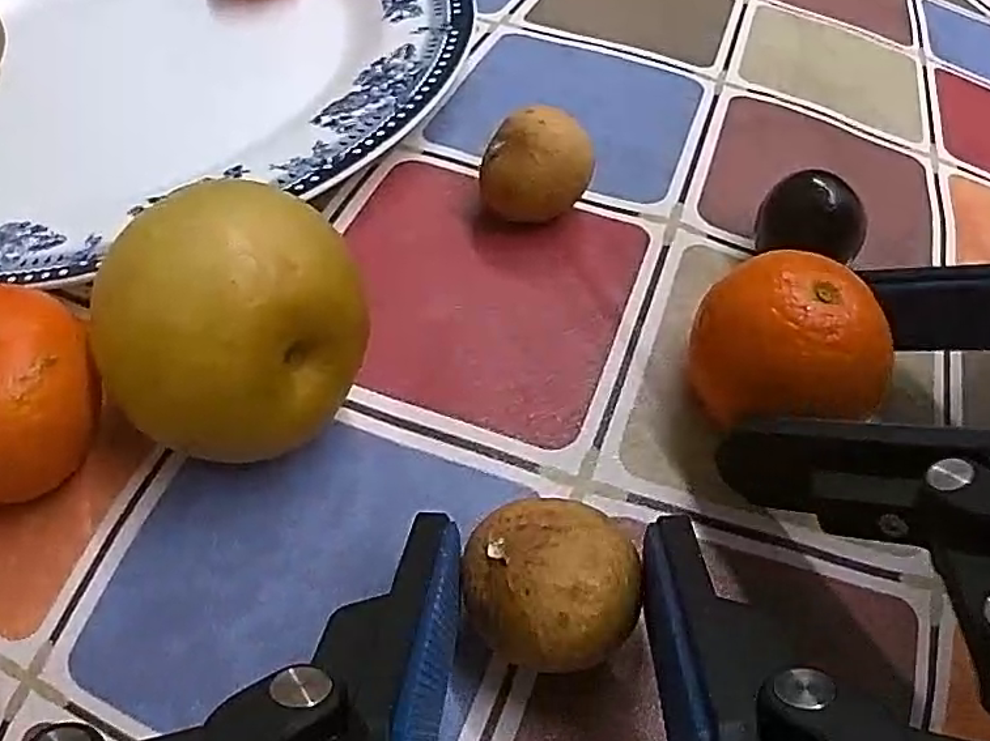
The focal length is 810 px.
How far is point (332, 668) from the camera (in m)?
0.085
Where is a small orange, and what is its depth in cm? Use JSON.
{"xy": [789, 335], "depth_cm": 13.8}
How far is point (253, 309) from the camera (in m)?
0.116
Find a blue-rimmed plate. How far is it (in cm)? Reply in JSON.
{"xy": [141, 75], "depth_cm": 20.9}
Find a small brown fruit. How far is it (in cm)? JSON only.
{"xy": [548, 565], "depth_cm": 11.0}
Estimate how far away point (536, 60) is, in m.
0.237
